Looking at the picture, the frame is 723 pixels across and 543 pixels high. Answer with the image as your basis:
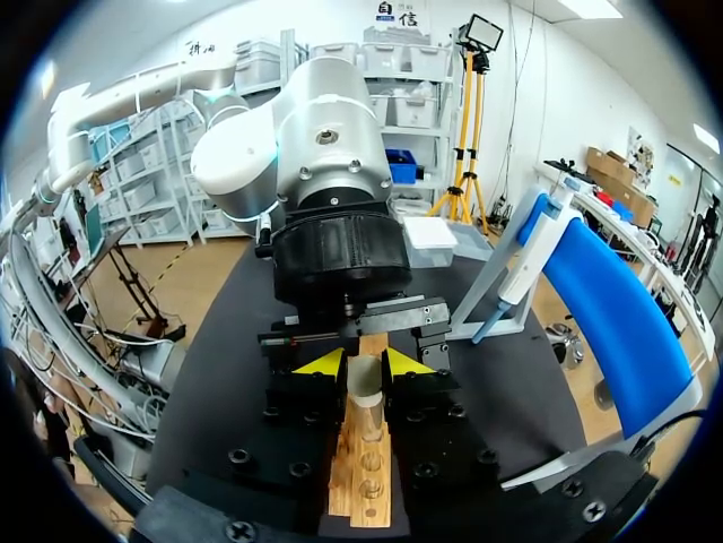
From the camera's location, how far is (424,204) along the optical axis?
6.691ft

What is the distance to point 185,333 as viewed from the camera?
1236 millimetres

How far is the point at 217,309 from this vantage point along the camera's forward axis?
0.432 meters

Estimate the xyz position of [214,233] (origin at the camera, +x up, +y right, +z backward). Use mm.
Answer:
(312, -1540, -2046)

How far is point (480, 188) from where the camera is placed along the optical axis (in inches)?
87.92

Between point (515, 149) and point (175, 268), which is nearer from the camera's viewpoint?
point (175, 268)

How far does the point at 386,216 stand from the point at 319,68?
213 millimetres

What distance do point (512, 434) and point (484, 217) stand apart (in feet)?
6.680

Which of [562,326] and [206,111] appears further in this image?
[562,326]

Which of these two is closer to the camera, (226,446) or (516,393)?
(226,446)

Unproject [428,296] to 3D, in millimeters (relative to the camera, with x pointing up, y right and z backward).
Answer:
(-65, 125, -462)

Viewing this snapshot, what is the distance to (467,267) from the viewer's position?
52.9 cm

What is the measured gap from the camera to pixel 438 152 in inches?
74.84

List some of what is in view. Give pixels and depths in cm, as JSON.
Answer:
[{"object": "pipette", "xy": [511, 273], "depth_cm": 21.4}]

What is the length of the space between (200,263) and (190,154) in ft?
3.356

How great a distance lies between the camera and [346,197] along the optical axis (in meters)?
0.161

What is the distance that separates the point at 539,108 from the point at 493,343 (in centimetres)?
269.0

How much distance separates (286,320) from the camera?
0.557 ft
